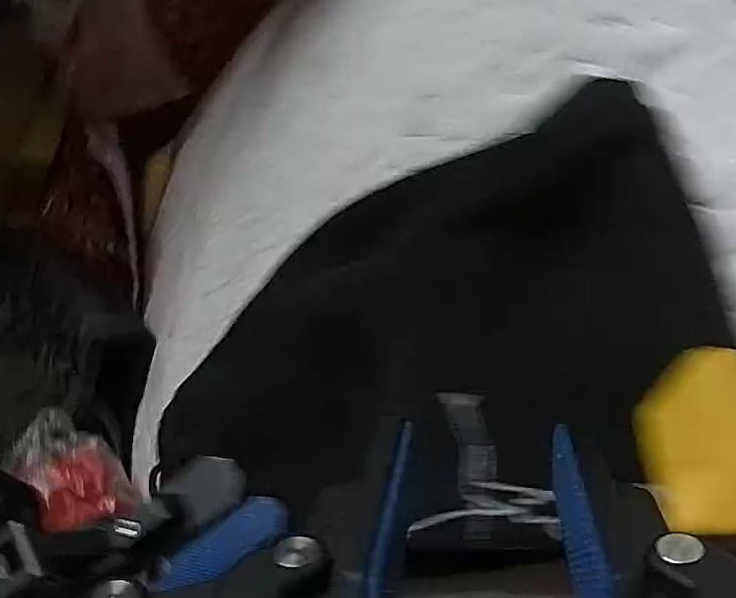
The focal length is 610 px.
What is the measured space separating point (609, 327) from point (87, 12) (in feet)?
2.573

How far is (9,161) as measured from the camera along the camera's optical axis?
88.5cm

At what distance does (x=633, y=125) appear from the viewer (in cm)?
14.9

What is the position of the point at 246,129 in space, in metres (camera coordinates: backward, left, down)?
(-0.505, 0.107, -0.143)

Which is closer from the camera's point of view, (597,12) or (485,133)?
(597,12)

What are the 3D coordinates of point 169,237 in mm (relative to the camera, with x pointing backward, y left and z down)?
(-690, 234, -69)

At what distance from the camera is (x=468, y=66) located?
0.233 meters

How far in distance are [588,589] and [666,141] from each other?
0.392 feet

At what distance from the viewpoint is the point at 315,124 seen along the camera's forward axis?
1.184 feet

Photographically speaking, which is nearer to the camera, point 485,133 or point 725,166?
point 725,166

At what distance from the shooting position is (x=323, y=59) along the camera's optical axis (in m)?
0.383

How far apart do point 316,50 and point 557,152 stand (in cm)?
28.7

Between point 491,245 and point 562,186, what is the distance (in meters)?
0.029

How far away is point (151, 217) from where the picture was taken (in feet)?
2.553

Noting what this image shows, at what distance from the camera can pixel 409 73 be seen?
0.273 metres

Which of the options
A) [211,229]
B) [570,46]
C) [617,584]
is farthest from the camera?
[211,229]

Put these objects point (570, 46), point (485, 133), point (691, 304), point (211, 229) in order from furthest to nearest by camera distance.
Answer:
point (211, 229) → point (485, 133) → point (570, 46) → point (691, 304)

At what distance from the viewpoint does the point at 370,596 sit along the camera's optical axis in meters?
0.074

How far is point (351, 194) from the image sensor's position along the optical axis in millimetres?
292

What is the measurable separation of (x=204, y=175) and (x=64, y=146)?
0.499 metres

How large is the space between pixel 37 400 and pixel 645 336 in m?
0.681

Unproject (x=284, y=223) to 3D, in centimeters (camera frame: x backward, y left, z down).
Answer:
(-36.0, 5.0, -4.4)

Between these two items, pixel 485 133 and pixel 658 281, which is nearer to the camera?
pixel 658 281
